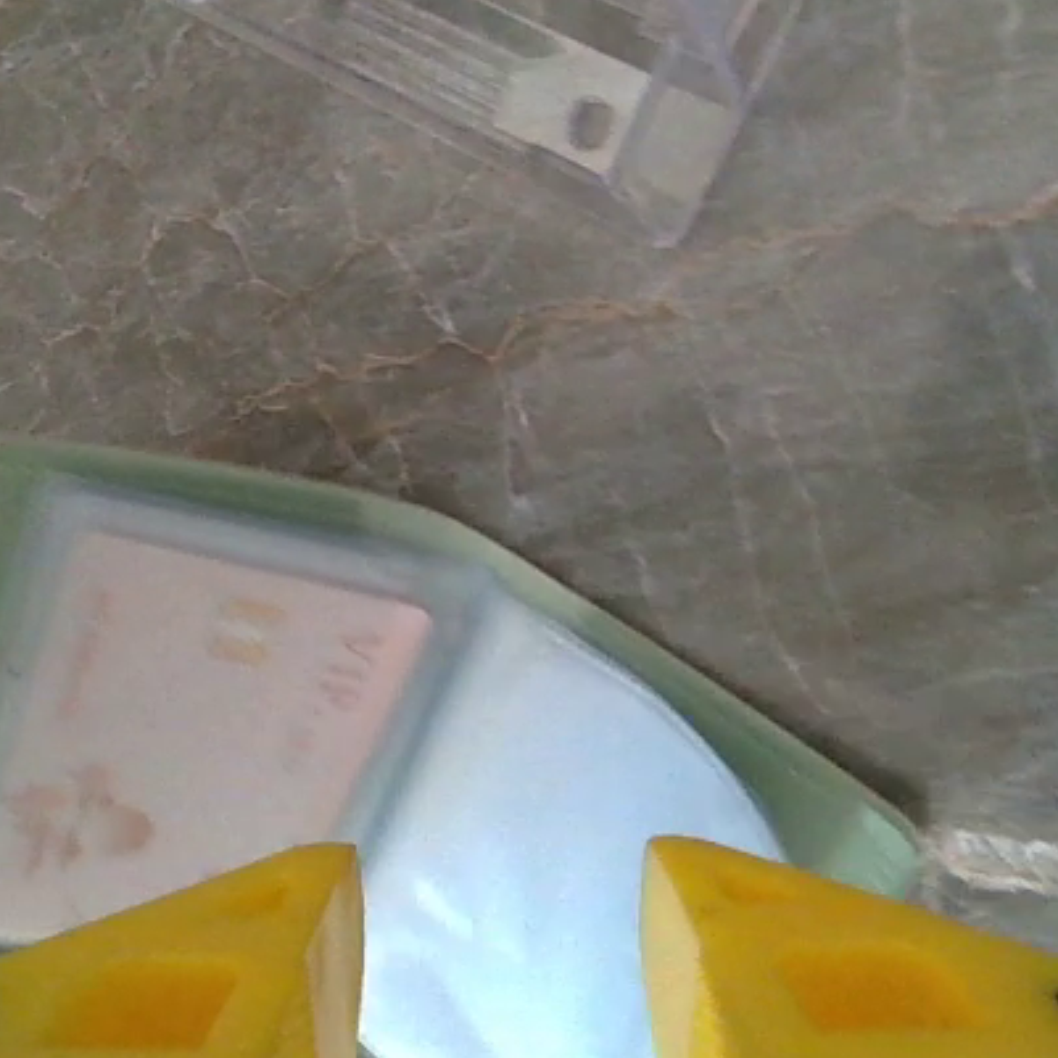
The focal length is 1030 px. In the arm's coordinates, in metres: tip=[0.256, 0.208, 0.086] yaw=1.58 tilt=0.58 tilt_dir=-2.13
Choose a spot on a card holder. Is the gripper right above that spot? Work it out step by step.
Card holder: at (534, 766)
Going straight down, the gripper lands at: (725, 667)
Error right in the image ≈ -0.028 m
Error up in the image ≈ -0.020 m
Image right, in the arm's axes = (cos(yaw), sin(yaw)) = (cos(1.58), sin(1.58)) = (-0.009, 1.000)
Image up, in the arm's axes = (-sin(yaw), cos(yaw)) = (-1.000, -0.009)
Move = error right × image right + error up × image up = -0.028 × (-0.009, 1.000) + (-0.020) × (-1.000, -0.009) = (0.020, -0.028) m
Target = tip + move = (0.256, 0.208) + (0.020, -0.028) = (0.276, 0.180) m
Length of the move = √(0.020² + (-0.028)²) = 0.034 m
Lined up (within 0.02 m)? 0.034 ≥ 0.02, so no
